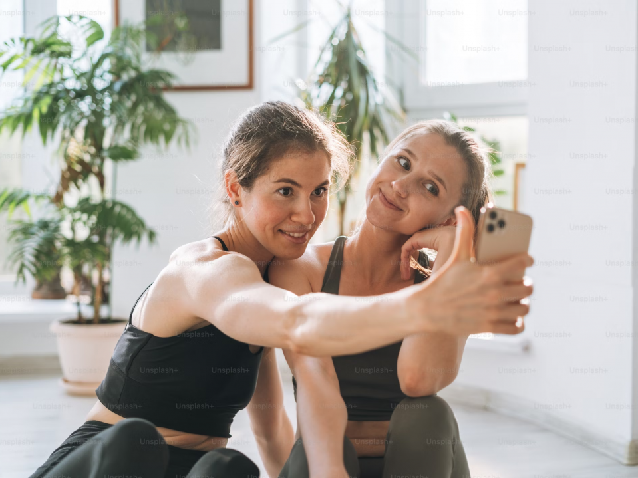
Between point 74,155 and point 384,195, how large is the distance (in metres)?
2.24

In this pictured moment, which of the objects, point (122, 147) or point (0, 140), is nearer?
point (122, 147)

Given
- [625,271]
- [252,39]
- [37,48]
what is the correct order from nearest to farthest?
[625,271] < [37,48] < [252,39]

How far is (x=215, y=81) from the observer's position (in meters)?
3.68

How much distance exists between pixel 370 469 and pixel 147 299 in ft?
1.85

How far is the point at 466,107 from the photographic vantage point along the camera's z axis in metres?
3.54

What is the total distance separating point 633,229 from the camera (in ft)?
7.53

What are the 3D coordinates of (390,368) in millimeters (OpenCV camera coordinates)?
(149, 269, 1377)

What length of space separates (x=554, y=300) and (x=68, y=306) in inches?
102

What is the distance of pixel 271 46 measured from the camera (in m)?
3.71

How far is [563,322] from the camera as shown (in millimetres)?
2667

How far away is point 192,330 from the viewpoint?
120 centimetres

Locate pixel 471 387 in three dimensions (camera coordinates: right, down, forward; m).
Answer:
(0.72, 0.70, 3.14)

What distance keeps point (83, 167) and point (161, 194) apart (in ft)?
1.89

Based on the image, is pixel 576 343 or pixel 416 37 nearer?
pixel 576 343

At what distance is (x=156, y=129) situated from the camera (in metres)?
3.15

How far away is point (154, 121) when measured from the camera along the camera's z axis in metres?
3.15

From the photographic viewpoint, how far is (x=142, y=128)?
11.9 feet

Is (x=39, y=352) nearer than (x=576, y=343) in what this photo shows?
No

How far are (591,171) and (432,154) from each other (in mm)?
1355

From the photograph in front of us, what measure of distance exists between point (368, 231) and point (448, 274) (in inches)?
27.1

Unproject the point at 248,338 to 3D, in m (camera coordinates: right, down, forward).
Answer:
(-0.10, 0.14, 0.94)

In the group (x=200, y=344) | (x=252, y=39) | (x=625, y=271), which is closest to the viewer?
(x=200, y=344)
